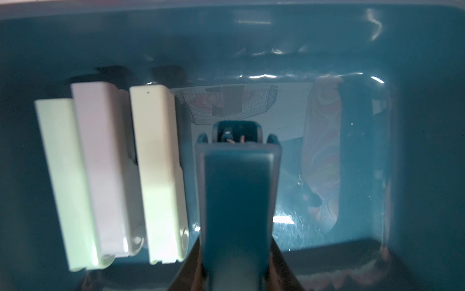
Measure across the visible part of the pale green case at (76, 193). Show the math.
True span ~ 13.8 cm
Opposite edges: (57, 98), (92, 268)
Apparent span = sqrt((92 - 57)**2 + (268 - 98)**2) = 174 px
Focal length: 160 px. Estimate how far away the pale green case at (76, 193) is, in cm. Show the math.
Distance = focal length * true span / apparent span = 160 * 13.8 / 174 = 12.7 cm
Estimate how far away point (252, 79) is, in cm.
15.9
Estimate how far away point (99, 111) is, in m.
0.130
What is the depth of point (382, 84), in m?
0.164
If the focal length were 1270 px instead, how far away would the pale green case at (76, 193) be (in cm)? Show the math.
Distance = focal length * true span / apparent span = 1270 * 13.8 / 174 = 100.7 cm
